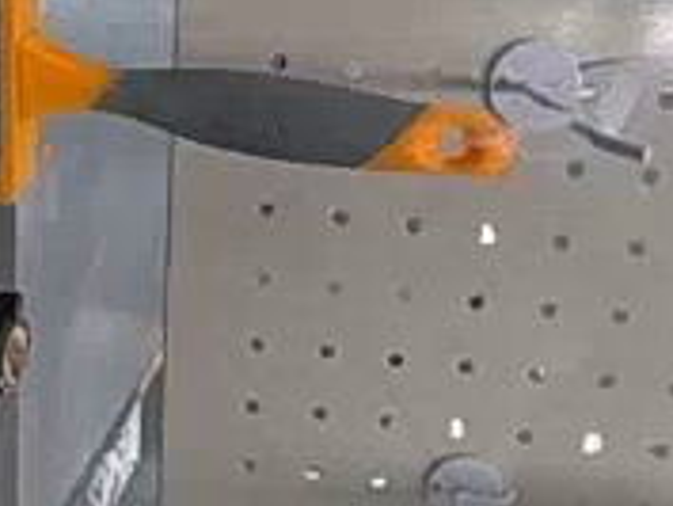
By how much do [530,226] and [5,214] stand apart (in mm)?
641

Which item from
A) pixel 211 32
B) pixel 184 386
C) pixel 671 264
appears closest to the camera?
pixel 211 32

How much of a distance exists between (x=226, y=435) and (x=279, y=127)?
0.177 metres

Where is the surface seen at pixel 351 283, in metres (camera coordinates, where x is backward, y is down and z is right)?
(-0.334, 0.012, 0.006)

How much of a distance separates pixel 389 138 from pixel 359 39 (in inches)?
3.67

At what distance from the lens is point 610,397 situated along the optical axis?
1.135ft

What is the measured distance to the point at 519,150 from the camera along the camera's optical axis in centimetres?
31.6

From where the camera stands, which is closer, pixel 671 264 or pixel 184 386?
pixel 671 264

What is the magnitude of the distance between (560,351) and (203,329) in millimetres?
147

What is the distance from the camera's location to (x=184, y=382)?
35.1cm

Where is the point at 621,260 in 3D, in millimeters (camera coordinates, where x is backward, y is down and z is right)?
(-328, 3, 112)

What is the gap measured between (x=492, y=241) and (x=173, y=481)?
0.176 m

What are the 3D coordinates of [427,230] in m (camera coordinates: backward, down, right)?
(-0.326, -0.009, 0.035)

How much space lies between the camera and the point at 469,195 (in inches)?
12.66

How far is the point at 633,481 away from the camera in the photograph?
0.358 m

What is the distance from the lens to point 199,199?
326mm

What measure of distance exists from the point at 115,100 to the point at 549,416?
22.4 centimetres

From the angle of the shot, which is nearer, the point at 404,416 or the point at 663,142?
the point at 663,142

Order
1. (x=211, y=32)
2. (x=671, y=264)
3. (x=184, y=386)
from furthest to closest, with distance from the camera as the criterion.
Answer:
(x=184, y=386) → (x=671, y=264) → (x=211, y=32)

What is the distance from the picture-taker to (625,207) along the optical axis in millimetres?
321

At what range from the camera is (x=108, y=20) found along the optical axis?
174.6cm

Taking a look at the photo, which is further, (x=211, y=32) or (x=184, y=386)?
(x=184, y=386)

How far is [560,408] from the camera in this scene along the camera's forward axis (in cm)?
34.9
